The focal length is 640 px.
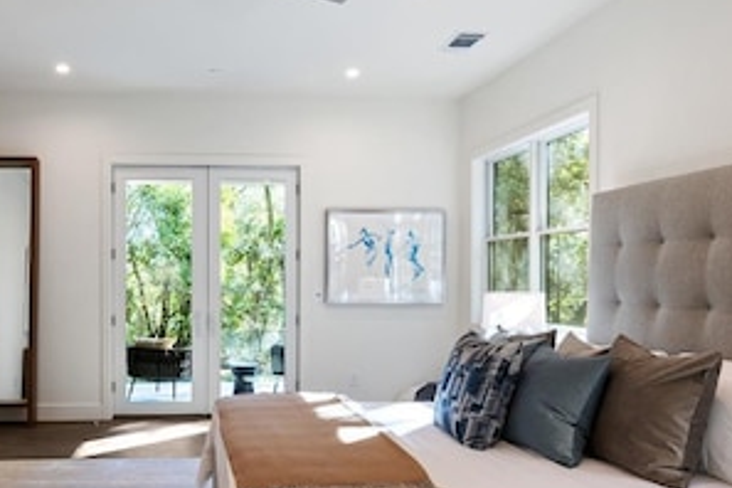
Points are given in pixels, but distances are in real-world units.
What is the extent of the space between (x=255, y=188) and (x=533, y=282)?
2391 millimetres

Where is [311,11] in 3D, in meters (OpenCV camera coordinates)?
(-0.36, -1.35, 3.86)

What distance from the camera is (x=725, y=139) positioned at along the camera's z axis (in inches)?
125

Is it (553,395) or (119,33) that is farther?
(119,33)

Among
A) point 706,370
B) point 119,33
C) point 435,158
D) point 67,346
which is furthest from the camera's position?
point 435,158

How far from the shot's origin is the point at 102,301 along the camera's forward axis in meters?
5.11

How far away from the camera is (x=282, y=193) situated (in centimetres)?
566

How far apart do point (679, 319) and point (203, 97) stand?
3.98 m

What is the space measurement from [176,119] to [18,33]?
1.70m

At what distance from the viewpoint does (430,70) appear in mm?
5139

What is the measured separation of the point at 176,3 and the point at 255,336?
9.58ft

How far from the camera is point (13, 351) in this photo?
484 centimetres

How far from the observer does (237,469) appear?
1.94 m

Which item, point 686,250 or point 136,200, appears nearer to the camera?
point 686,250

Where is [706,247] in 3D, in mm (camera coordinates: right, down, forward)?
(1365, 36, 3047)

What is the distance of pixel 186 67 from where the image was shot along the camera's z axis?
15.6ft

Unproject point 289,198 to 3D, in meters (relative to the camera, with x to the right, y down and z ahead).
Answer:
(-0.73, -0.39, 5.66)

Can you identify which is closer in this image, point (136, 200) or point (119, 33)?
point (119, 33)

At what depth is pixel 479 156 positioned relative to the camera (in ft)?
18.3

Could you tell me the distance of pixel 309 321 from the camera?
220 inches

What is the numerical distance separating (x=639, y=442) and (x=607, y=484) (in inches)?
9.9

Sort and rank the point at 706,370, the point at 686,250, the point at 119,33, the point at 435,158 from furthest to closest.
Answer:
the point at 435,158, the point at 119,33, the point at 686,250, the point at 706,370

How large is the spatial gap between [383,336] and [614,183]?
247 cm
